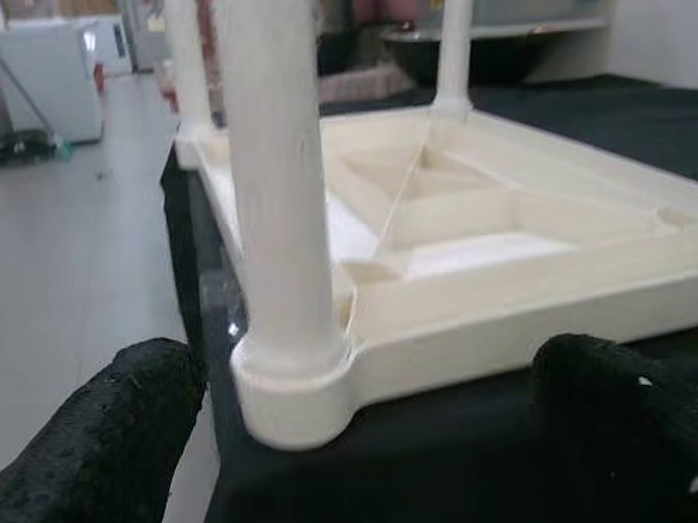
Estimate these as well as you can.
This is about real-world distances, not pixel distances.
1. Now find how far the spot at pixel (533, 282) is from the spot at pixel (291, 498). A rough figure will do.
17 cm.
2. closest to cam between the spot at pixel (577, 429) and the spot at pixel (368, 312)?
The spot at pixel (577, 429).
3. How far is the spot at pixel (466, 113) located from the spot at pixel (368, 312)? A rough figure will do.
49 cm.
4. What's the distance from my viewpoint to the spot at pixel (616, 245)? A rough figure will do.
32 cm.
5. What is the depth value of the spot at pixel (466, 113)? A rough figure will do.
71 cm.
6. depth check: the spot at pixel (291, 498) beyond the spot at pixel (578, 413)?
Yes.
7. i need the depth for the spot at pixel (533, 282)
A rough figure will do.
31 cm.
